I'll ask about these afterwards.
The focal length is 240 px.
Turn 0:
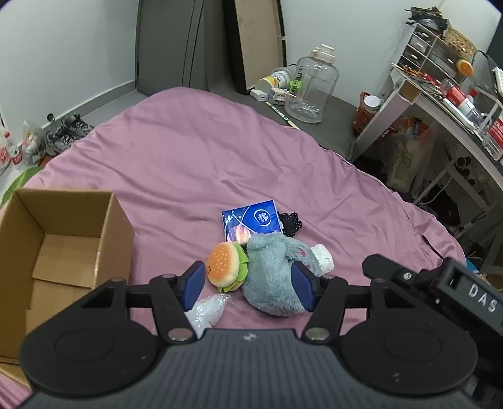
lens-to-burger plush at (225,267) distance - 0.254 m
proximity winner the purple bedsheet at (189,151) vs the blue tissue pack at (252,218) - the blue tissue pack
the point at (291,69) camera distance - 0.796 m
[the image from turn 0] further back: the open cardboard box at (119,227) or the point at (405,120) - the point at (405,120)
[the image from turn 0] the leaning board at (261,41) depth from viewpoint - 0.673 m
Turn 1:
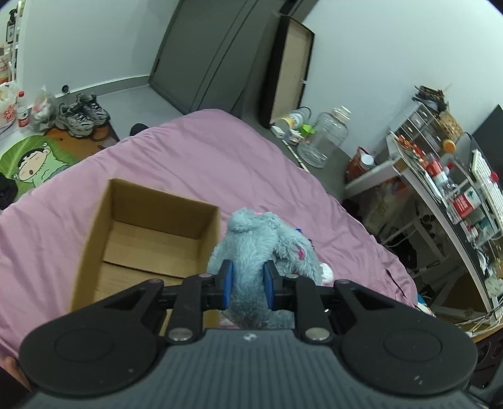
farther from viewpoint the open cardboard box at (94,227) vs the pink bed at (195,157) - the pink bed
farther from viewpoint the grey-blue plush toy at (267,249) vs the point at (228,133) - the point at (228,133)
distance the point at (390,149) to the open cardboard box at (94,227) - 0.802 m
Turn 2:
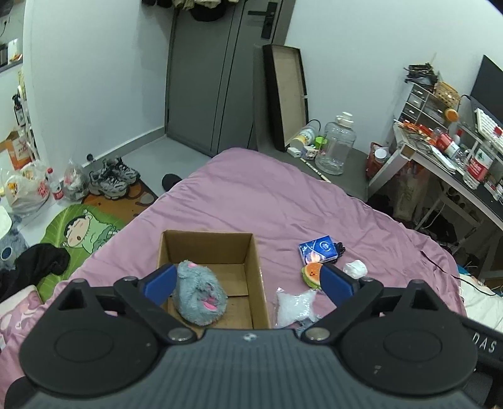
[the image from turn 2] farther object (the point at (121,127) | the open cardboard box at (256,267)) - the point at (121,127)
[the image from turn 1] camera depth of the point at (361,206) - 1.083 m
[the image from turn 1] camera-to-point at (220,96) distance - 1.237 m
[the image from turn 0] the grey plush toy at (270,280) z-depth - 0.227 m
